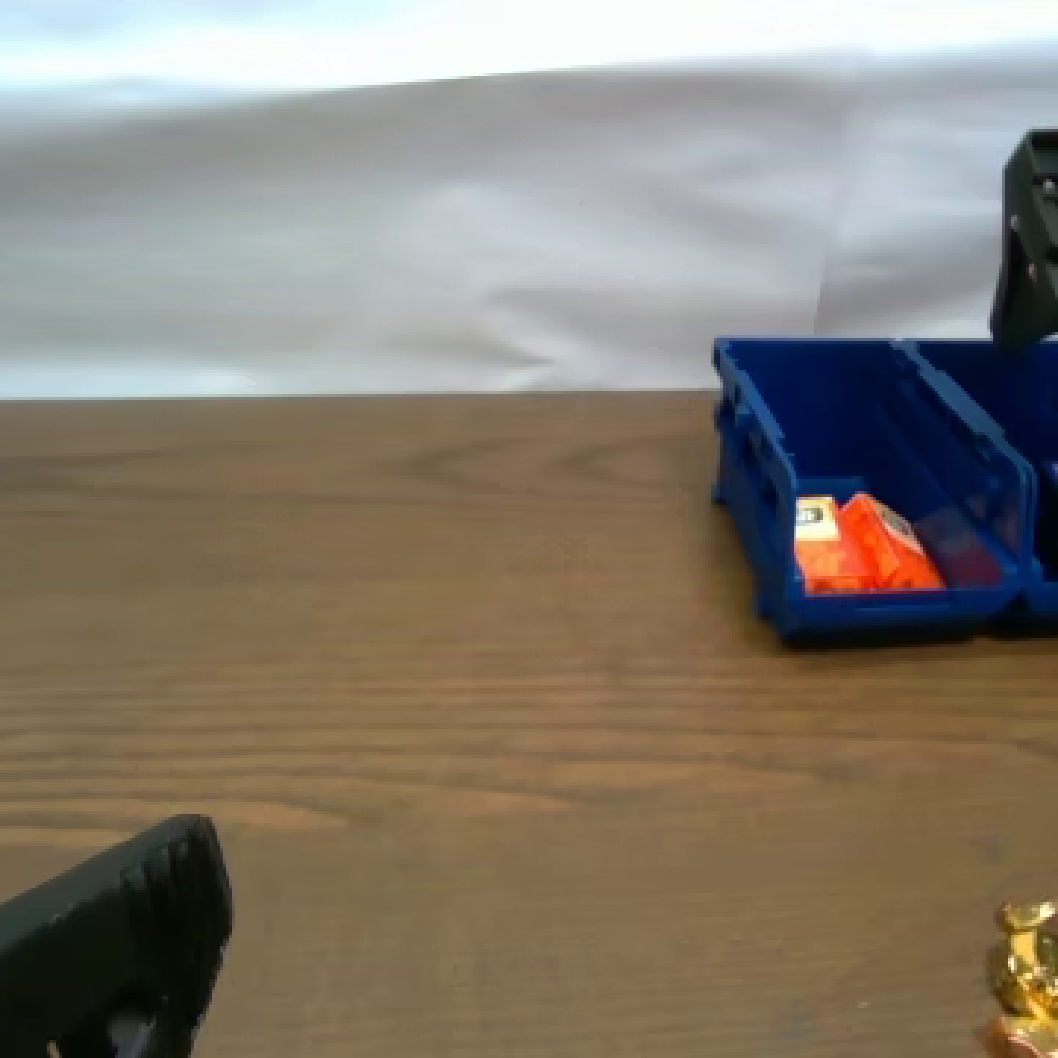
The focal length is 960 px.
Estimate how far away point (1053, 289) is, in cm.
32.0
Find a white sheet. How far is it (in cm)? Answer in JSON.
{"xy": [195, 195], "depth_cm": 52.5}
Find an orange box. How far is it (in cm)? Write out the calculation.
Position in the image: (880, 530)
Endpoints: (857, 494), (915, 590)
Apparent size = √((915 − 857)² + (590 − 494)²) = 112 px
True size ≈ 5.2 cm
Depth = focal length × true size ÷ apparent size = 960 × 5.2 ÷ 112 = 44.6 cm
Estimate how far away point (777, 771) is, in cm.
34.3
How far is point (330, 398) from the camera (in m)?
0.595
